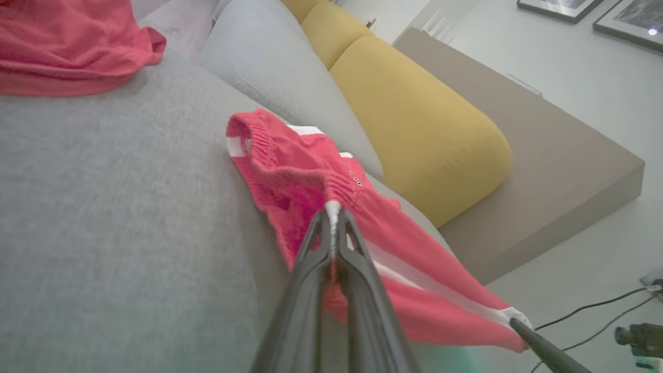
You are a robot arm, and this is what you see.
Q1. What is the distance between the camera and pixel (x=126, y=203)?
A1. 13.4 cm

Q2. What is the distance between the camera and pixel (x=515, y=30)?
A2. 140.0 cm

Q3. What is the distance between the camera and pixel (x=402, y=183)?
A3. 82.7 cm

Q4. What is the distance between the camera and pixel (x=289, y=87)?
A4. 60.0 cm

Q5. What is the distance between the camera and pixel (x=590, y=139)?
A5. 77.0 cm

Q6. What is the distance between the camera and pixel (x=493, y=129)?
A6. 74.5 cm

